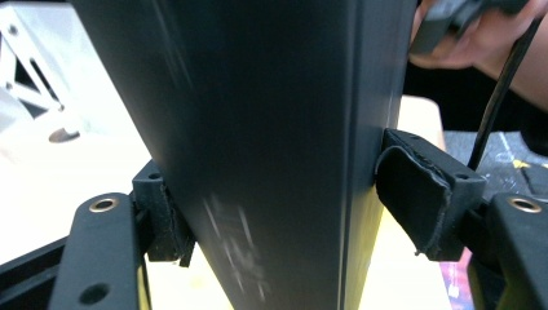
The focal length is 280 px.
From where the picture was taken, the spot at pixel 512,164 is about 118 cm away.
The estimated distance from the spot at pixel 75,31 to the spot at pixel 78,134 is 16 cm.
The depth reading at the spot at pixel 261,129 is 5 cm.
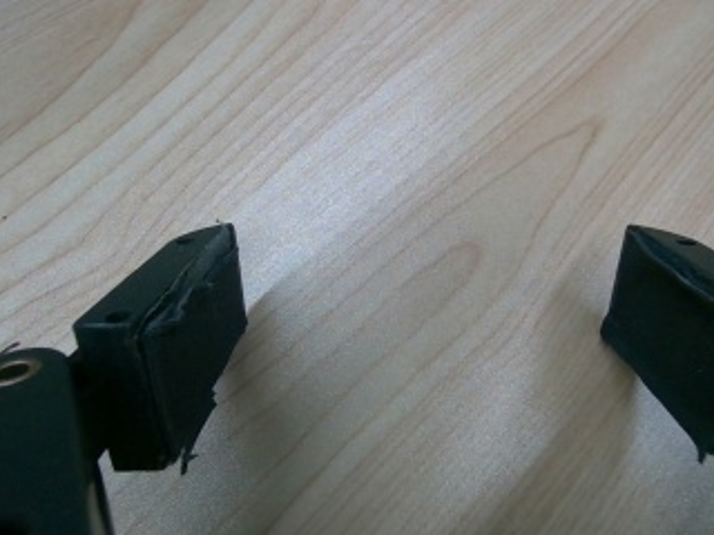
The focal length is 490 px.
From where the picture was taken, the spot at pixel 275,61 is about 13 cm away.
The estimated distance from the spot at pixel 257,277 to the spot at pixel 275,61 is 6 cm.
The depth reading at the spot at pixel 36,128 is 13 cm.
